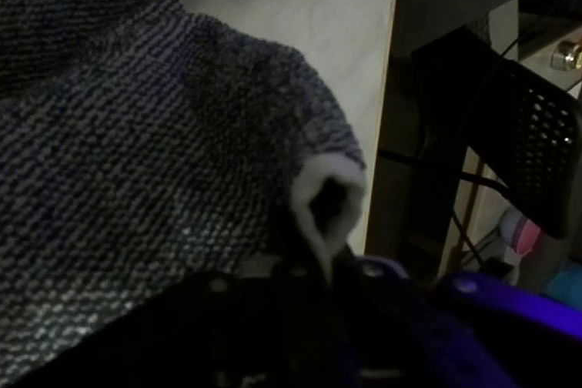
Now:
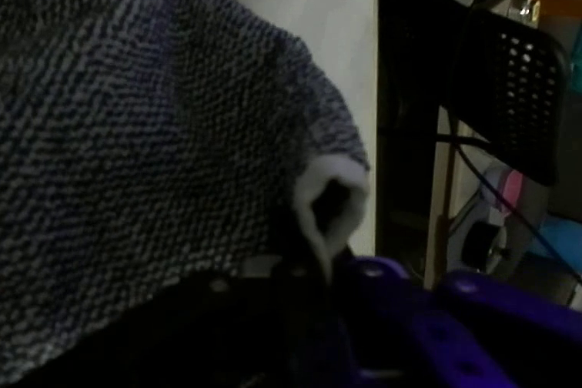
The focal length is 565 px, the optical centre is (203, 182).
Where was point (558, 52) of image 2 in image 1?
[578, 114]
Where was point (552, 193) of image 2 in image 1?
[573, 241]
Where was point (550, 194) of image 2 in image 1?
[572, 242]
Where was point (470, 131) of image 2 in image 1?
[494, 174]
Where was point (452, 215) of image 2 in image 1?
[467, 247]
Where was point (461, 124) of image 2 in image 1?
[486, 167]
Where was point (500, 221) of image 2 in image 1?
[514, 261]
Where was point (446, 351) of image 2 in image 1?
on the gripper
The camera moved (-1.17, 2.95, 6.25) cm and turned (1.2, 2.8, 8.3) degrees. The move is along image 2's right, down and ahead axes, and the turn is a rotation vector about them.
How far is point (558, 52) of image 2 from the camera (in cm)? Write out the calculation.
Same point in image 1: (578, 114)
Lens distortion: small
Without the rotation = (578, 114) rotated by (-1.2, -2.8, -8.3) degrees = (526, 78)
Shift in x = 526 - 558 = -32 px
Pixels from centre = 526 - 203 = 323 px
Depth = (focal length * move right - pixels from centre * move ahead) / shift = (565 * (-1.17) - 323 * 6.25) / (-32) = (-661.05 - 2018.75) / (-32) = -2679.8 / (-32) = 83.7 cm
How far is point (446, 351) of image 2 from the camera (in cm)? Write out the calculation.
Same point in image 1: it moves with the camera, so can't triangulate
Depth by eye ≈ 9.2 cm
